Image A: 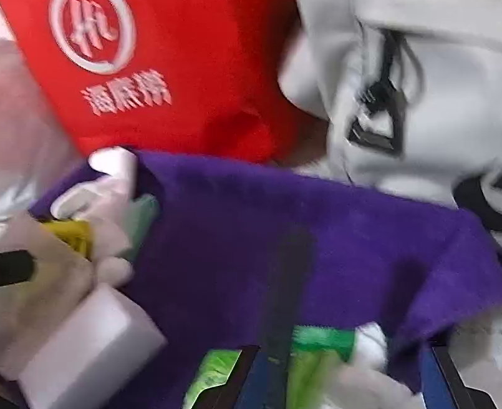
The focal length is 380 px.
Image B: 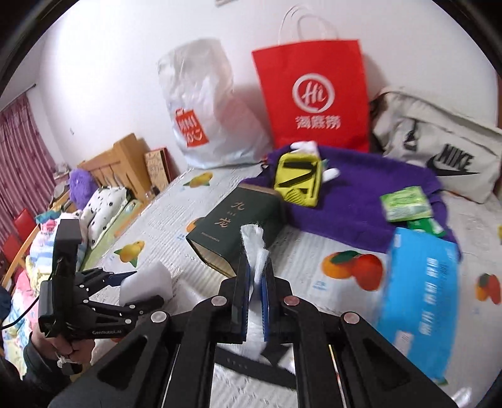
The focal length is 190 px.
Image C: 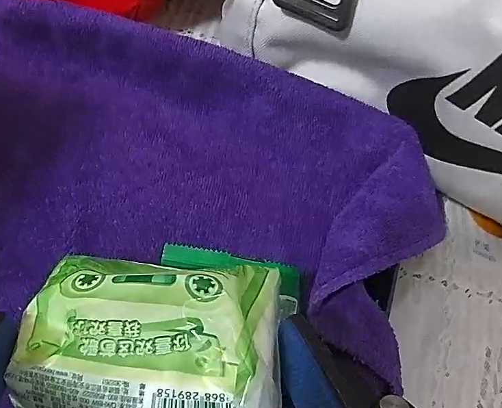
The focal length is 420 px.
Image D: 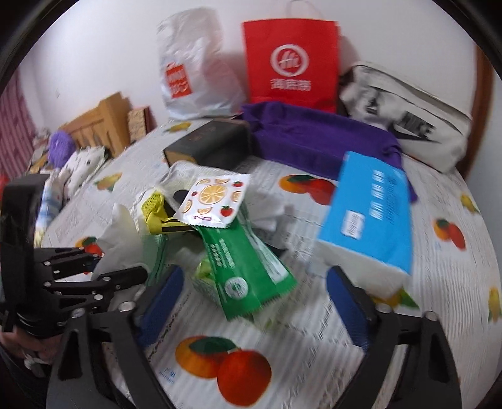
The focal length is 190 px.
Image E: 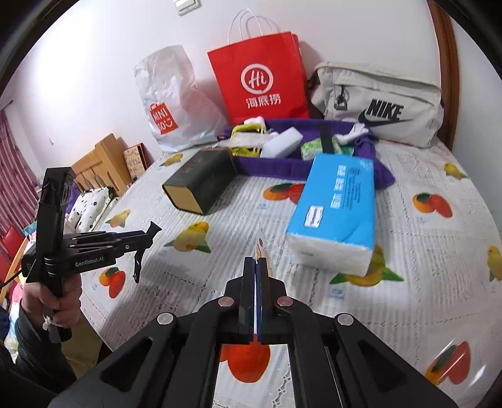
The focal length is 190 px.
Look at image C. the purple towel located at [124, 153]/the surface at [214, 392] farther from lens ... the purple towel located at [124, 153]
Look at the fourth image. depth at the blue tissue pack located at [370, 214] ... 0.145 m
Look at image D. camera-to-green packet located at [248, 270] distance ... 0.139 m
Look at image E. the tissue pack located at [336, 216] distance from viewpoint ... 0.175 m
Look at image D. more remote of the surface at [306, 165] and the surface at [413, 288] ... the surface at [306, 165]
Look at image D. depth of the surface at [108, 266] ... 0.138 m
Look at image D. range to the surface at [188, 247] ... 0.205 m
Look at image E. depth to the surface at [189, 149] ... 0.557 m
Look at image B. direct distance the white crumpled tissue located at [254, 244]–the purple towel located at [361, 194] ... 0.264 m
